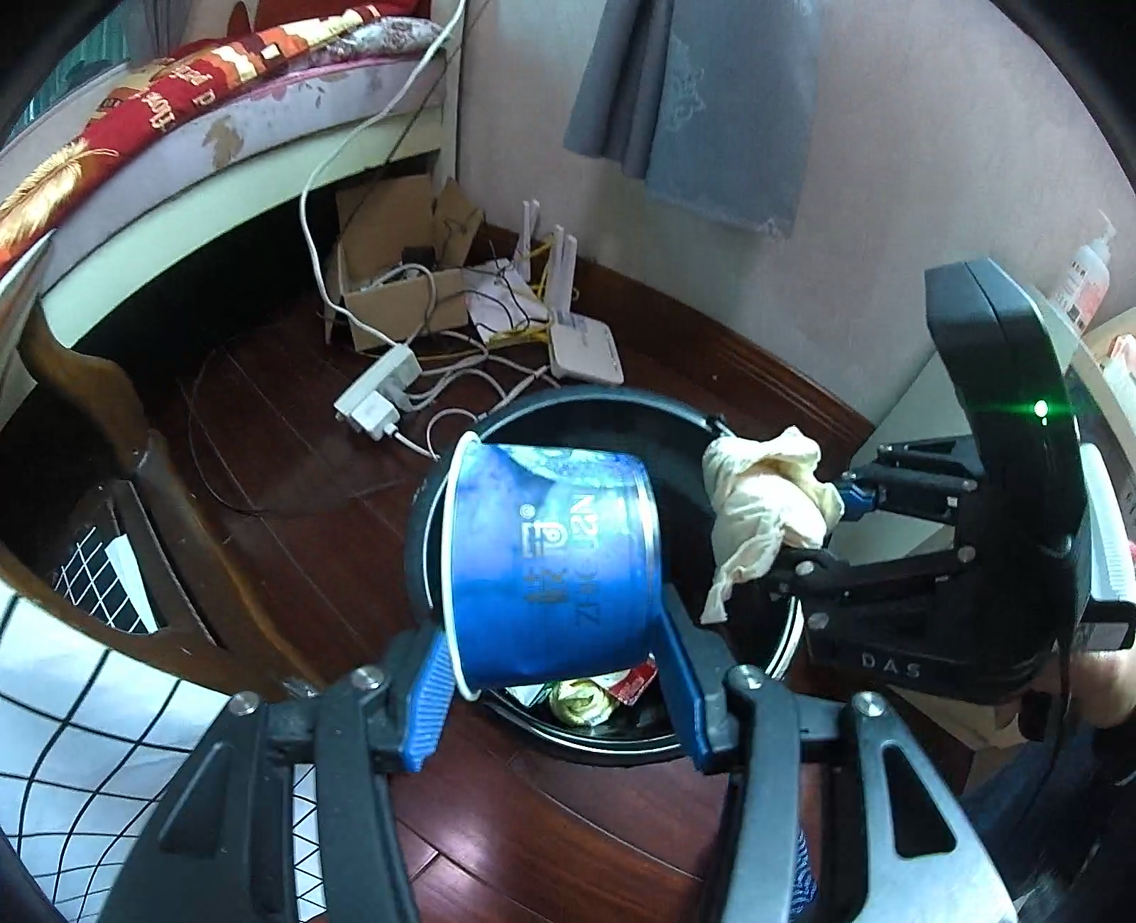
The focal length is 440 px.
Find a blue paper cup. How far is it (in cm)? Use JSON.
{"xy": [550, 537], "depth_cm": 10.1}
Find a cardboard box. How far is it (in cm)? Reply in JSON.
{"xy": [392, 216], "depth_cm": 68.2}
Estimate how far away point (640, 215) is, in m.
0.608
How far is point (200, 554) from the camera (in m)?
0.345
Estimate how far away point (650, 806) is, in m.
0.346
